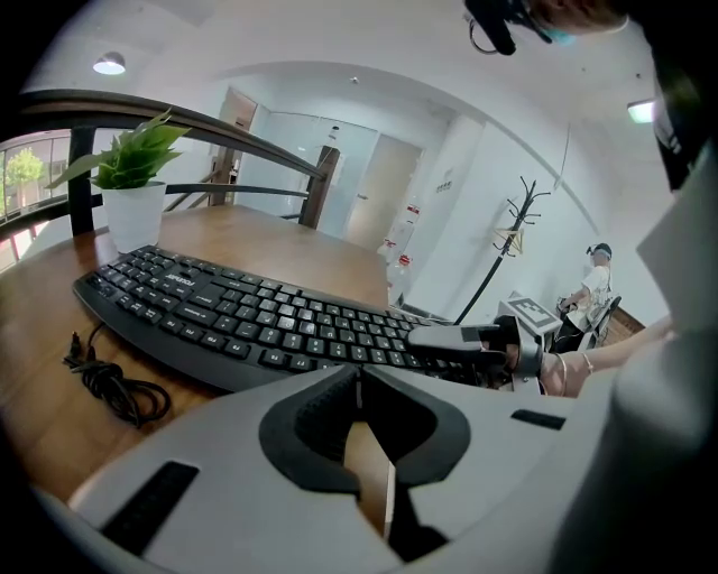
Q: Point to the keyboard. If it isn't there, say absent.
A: (x=223, y=321)
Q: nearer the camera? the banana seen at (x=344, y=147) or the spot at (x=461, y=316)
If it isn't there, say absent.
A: absent
